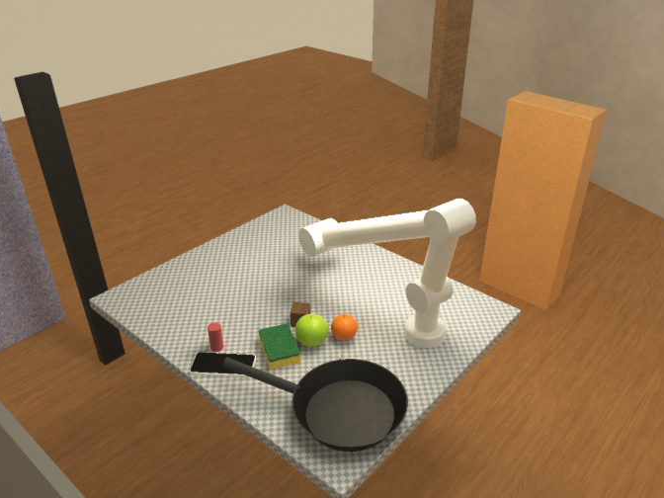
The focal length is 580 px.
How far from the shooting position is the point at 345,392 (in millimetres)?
1268

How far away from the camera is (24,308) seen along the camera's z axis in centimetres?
252.8

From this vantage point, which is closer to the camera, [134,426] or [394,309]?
[394,309]

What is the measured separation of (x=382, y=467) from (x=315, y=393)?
2.860ft

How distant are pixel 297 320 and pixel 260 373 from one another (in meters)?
0.233

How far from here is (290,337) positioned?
1.384 m

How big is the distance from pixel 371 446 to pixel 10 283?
1.933 m

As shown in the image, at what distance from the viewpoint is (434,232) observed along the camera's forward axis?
120.7 cm

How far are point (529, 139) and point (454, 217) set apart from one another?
141.4 centimetres

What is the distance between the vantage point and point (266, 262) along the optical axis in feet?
5.614

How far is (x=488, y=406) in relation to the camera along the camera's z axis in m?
2.211

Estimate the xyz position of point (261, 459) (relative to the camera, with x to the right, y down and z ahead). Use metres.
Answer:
(-0.245, 0.735, 2.029)

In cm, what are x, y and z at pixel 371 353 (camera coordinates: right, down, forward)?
(9.3, 24.9, 137.9)

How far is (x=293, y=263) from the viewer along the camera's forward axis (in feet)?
5.595

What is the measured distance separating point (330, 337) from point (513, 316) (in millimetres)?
481

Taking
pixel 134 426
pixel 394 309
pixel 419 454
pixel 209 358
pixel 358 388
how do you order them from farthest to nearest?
pixel 134 426
pixel 419 454
pixel 394 309
pixel 209 358
pixel 358 388

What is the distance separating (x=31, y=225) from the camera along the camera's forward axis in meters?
2.419

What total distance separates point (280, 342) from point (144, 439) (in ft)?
3.400

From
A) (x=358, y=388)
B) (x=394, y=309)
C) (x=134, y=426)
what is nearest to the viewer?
(x=358, y=388)

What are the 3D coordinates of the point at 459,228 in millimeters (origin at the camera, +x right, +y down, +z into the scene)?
(265, -42, 1187)

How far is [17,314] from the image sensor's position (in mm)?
2515

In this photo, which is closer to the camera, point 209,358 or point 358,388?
point 358,388

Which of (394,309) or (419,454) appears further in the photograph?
(419,454)
